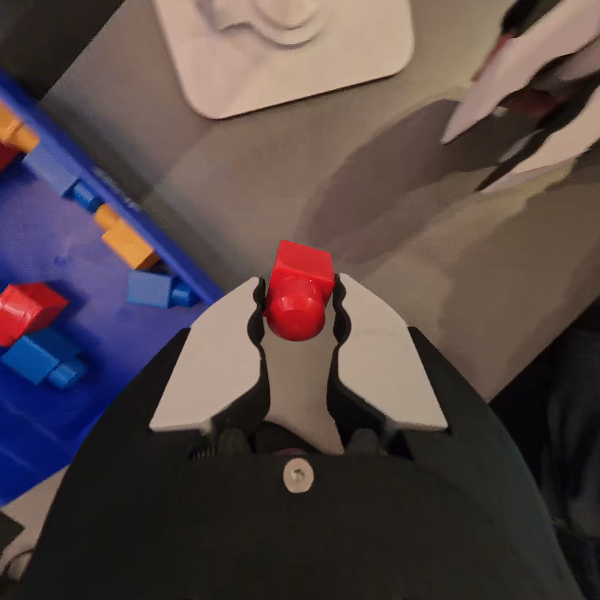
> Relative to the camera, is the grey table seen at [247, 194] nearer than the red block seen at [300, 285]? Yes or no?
No
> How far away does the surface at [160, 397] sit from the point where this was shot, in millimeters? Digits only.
67
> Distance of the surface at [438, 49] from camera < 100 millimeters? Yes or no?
No
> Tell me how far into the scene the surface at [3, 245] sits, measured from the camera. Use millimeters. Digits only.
240
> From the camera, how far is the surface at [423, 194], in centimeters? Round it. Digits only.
28
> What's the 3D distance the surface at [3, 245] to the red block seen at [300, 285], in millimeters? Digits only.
312
